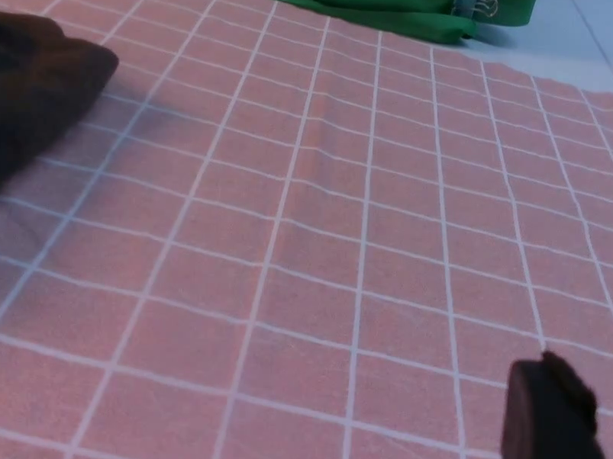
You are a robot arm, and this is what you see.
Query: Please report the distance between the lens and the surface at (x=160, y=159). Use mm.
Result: The surface at (x=160, y=159) sits about 390 mm away.
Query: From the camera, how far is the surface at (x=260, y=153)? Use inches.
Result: 16.4 in.
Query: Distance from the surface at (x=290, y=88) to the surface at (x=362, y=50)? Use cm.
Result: Close to 11.4 cm.
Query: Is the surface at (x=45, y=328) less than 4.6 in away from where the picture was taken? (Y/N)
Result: N
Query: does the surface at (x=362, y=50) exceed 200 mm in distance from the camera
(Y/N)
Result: Y
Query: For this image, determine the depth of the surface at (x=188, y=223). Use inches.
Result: It's about 13.8 in away.
